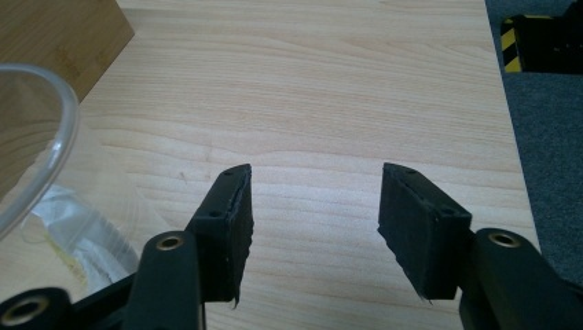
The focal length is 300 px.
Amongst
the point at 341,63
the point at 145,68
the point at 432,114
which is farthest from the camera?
the point at 145,68

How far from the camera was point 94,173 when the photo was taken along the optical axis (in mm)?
181

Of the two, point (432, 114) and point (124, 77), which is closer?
point (432, 114)

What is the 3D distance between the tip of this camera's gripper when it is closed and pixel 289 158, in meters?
0.06

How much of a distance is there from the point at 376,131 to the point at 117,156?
161mm

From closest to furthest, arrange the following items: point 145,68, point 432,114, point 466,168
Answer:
point 466,168 → point 432,114 → point 145,68

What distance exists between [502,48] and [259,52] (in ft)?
4.36

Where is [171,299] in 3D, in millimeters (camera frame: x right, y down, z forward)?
(-21, 23, 51)

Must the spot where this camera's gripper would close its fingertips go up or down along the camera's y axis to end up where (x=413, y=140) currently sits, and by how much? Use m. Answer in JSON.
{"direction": "up", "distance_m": 0.020}

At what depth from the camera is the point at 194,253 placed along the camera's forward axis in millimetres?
63

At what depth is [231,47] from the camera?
237 mm

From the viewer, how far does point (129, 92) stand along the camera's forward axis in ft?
0.72

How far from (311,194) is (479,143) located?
0.10m

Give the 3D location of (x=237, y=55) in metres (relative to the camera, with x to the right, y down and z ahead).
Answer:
(-0.042, -0.084, 0.230)

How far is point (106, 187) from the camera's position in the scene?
0.17m

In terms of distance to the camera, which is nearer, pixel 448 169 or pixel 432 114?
pixel 448 169

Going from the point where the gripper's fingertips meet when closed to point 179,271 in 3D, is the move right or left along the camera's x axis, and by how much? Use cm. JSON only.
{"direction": "left", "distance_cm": 3.0}

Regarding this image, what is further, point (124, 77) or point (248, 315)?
point (124, 77)

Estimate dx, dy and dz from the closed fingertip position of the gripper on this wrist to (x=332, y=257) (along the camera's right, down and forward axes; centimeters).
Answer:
(1.0, 3.7, 2.8)

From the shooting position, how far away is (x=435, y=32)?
0.731 ft

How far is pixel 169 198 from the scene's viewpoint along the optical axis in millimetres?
166

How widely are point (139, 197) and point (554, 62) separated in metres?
1.42

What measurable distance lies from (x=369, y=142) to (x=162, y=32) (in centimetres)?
20.6

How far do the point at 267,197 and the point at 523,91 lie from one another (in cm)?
123.3

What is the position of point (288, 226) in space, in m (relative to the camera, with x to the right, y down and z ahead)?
(-0.002, 0.031, 0.151)

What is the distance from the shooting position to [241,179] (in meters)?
0.09

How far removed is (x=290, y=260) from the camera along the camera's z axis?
14.1 cm
